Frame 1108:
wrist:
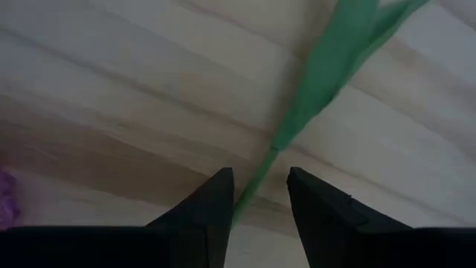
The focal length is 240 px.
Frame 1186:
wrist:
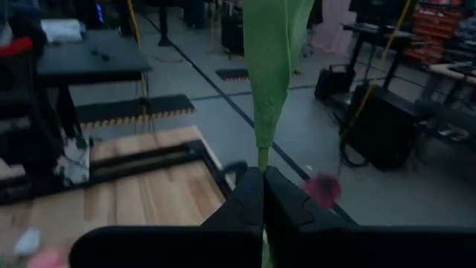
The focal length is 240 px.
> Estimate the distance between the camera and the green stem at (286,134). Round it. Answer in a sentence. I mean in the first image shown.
It's 11cm away.
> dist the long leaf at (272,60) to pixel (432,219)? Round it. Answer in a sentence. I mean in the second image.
It's about 211cm.
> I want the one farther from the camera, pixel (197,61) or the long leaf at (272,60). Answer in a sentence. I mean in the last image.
I'd go with pixel (197,61).
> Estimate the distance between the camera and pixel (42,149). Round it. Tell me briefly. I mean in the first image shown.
10cm.
